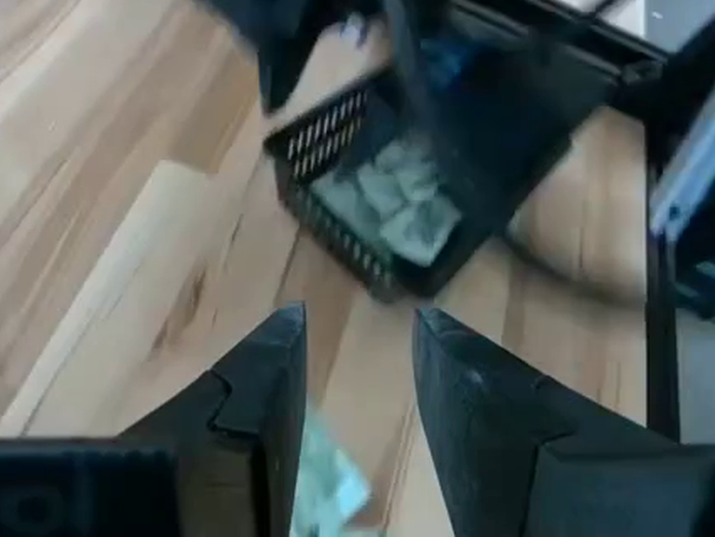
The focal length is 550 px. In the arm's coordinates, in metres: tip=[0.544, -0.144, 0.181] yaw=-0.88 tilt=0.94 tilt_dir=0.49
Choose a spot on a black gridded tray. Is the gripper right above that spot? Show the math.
Black gridded tray: at (307, 143)
Where the gripper would land: (245, 474)
Offset right in the image ≈ 0.016 m
Offset up in the image ≈ 0.162 m
Image right, in the arm's axes = (cos(yaw), sin(yaw)) = (cos(-0.88), sin(-0.88)) = (0.637, -0.771)
Image up, in the arm's axes = (-sin(yaw), cos(yaw)) = (0.771, 0.637)
Move = offset right × image right + offset up × image up = 0.016 × (0.637, -0.771) + 0.162 × (0.771, 0.637) = (0.135, 0.091) m
New position = tip + move = (0.544, -0.144) + (0.135, 0.091) = (0.679, -0.053) m
Distance to move = √(0.135² + 0.091²) = 0.163 m
Lined up (within 0.02 m)? 0.163 ≥ 0.02, so no
